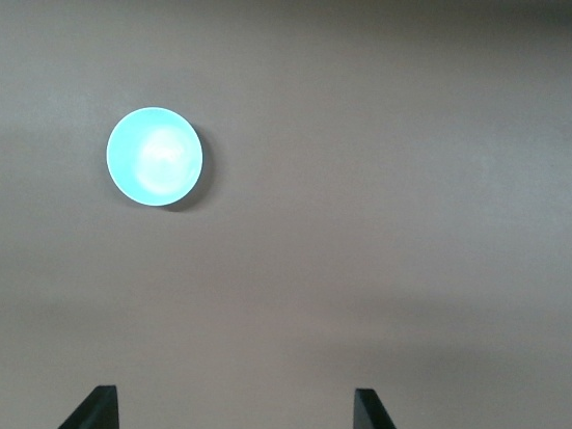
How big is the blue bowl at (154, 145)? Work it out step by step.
True size ≈ 12.0 cm
Edges: (120, 121), (189, 191)
Apparent size = √((189 - 120)² + (191 - 121)²) = 98 px
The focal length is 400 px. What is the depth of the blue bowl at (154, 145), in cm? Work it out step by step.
Depth = focal length · true size / apparent size = 400 · 12.0 / 98 = 49.0 cm
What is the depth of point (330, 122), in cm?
53.0
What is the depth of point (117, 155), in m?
0.512
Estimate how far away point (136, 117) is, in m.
0.499
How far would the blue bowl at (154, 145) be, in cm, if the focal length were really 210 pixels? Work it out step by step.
Depth = focal length · true size / apparent size = 210 · 12.0 / 98 = 25.7 cm
